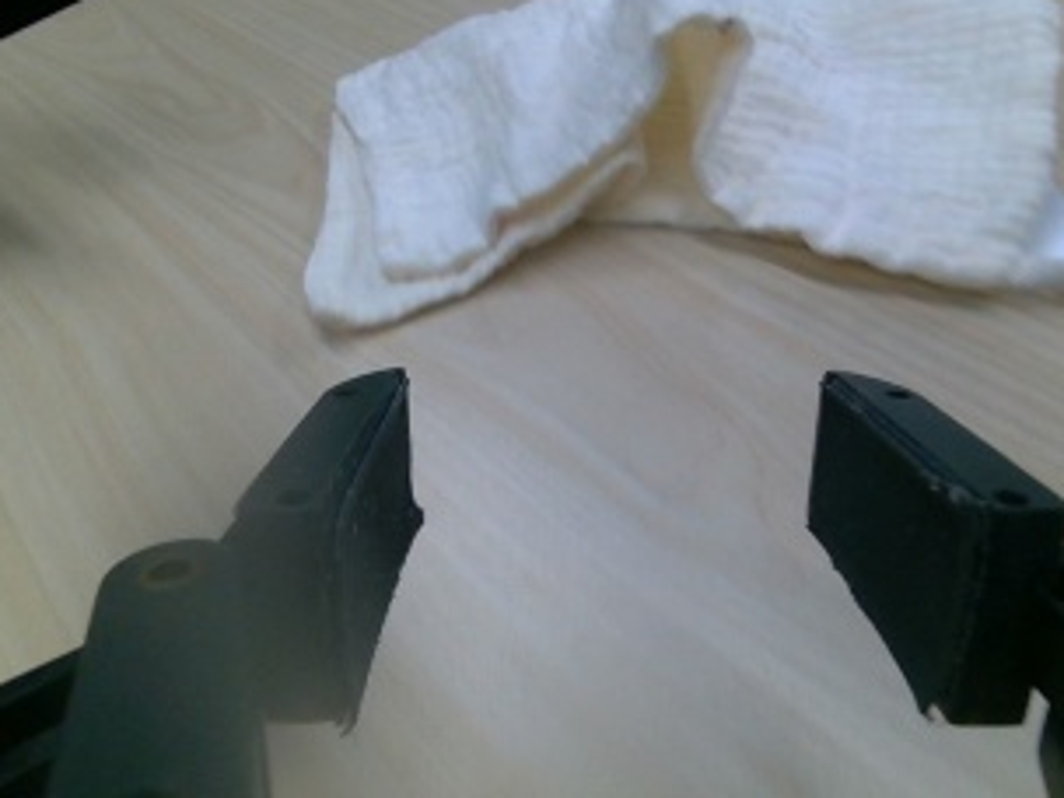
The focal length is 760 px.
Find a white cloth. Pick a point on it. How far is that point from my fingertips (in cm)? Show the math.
Where the fingertips would meet: pixel (604, 421), depth ≈ 11.2 cm
White cloth: pixel (827, 117), depth ≈ 25.1 cm
Forward = object depth − fingertip depth = 25.1 − 11.2 = 13.9 cm
Right of the fingertips ≈ 8.5 cm
Down from the fingertips ≈ -9.3 cm
Distance = √(forward² + right² + down²) = √(13.9² + 8.5² + (-9.3)²) = 18.8 cm
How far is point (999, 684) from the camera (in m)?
0.072
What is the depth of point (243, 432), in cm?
21.7
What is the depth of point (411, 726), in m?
0.159
